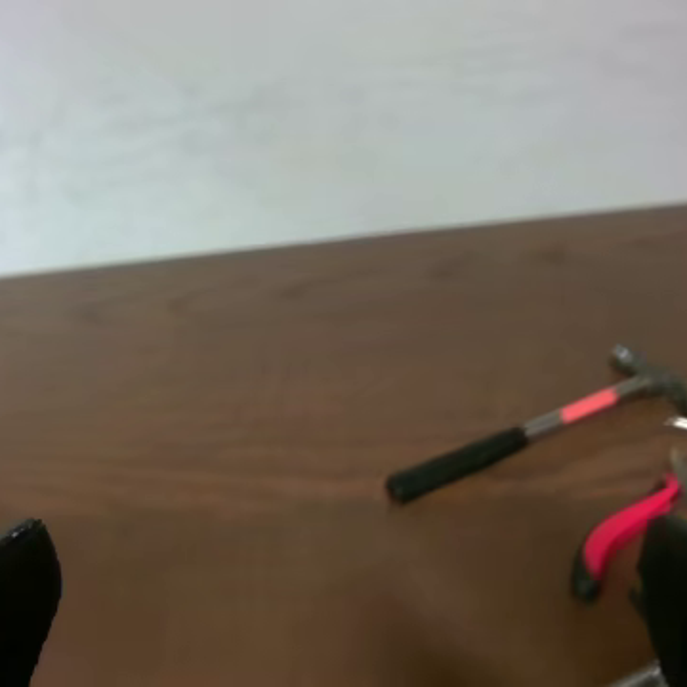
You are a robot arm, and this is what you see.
Prompt: After a 20 cm push forward along its pointing axis, is the end effector still shy of the pliers? Answer yes or no.
Response: No.

Prompt: left/right distance from the fingertips to the pliers
Response: 16.4 cm to the right.

Prompt: Q: how far are the fingertips from the hammer?
Response: 23.4 cm.

